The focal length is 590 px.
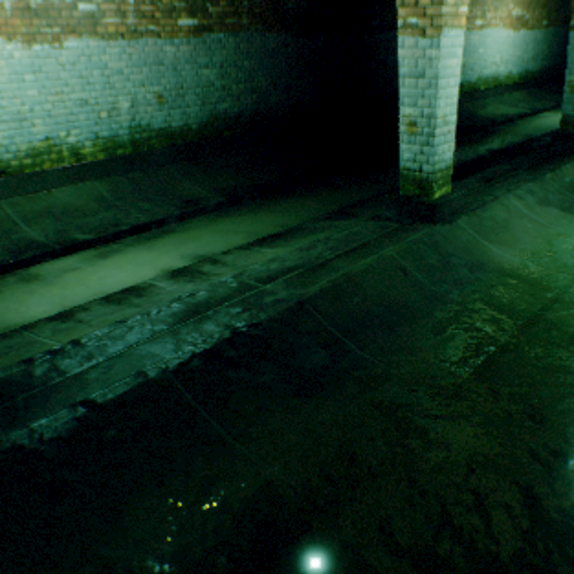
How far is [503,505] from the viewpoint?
3.06 m

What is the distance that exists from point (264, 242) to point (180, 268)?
1.07 metres

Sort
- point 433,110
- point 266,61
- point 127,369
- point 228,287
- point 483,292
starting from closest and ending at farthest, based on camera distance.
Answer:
point 127,369 < point 228,287 < point 483,292 < point 433,110 < point 266,61

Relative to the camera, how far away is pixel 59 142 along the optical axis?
826 centimetres

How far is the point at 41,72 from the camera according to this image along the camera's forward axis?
7.86 metres

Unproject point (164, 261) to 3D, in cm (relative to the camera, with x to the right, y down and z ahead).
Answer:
(-136, -28, 680)

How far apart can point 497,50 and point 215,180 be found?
12.0 metres

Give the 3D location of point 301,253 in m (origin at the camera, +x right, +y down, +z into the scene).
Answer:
(0.15, -0.30, 5.41)

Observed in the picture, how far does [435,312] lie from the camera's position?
480 cm

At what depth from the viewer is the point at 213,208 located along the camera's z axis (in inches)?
337

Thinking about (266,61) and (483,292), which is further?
(266,61)

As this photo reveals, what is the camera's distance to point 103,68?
332 inches

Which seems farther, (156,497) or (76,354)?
(76,354)

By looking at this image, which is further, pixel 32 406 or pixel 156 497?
pixel 32 406

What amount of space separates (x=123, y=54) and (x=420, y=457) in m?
7.38

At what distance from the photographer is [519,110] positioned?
16.5 meters

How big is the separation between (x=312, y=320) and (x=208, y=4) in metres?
6.96

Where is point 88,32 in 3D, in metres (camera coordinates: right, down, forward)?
(-2.61, -3.41, 8.16)

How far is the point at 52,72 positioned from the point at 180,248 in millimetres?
3027

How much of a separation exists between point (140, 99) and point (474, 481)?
25.0ft

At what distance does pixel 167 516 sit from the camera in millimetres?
2966

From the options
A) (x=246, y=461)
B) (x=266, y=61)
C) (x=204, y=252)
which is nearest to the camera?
(x=246, y=461)

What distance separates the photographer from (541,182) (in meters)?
7.62
